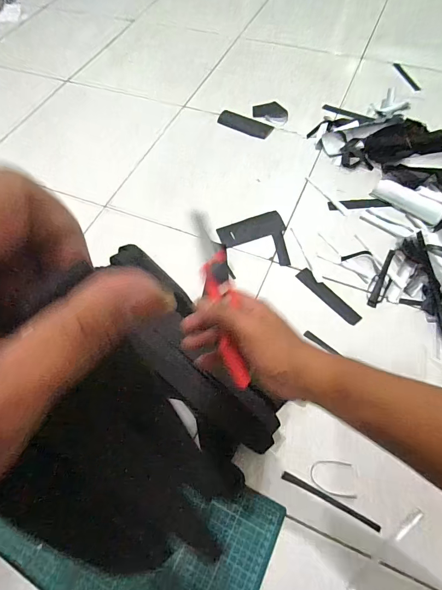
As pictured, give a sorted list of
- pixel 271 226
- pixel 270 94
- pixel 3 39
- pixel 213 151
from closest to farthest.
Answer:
pixel 271 226
pixel 213 151
pixel 270 94
pixel 3 39

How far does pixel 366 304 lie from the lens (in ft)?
2.089

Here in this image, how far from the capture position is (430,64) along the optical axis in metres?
0.989

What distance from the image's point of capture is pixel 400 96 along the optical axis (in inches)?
36.03

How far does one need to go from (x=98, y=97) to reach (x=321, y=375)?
41.51 inches

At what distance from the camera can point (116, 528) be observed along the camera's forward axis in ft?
1.589

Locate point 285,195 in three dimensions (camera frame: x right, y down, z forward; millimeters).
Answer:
(145, -222, 781)

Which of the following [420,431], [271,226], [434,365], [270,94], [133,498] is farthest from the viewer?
[270,94]

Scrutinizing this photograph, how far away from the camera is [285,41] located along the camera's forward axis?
1098 mm

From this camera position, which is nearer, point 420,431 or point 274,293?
point 420,431

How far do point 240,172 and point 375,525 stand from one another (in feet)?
2.356

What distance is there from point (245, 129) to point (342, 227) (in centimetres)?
38.4

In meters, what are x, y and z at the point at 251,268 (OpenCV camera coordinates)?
(0.060, -0.053, 0.693)

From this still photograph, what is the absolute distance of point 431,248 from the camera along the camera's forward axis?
66.4cm

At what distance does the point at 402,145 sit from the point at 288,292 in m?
0.448

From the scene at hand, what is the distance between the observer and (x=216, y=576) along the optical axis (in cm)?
45.1

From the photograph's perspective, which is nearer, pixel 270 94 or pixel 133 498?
pixel 133 498

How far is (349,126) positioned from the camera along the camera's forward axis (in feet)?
2.770

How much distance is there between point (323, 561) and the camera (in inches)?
18.03

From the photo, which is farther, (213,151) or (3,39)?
(3,39)

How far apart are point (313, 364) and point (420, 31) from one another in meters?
1.273

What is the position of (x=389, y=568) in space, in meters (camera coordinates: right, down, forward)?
(0.217, 0.353, 0.451)

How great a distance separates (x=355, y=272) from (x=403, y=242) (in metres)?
0.117
